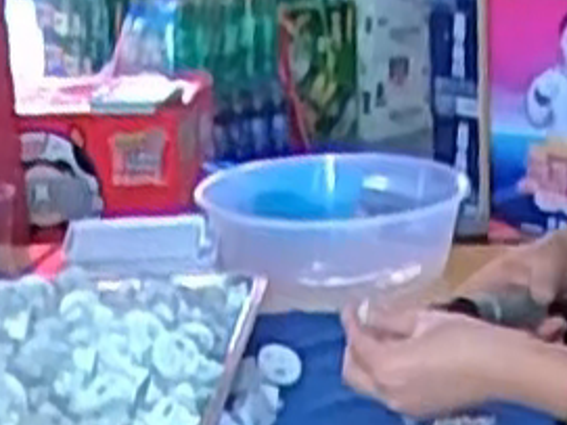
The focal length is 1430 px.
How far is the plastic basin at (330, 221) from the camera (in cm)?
140.5
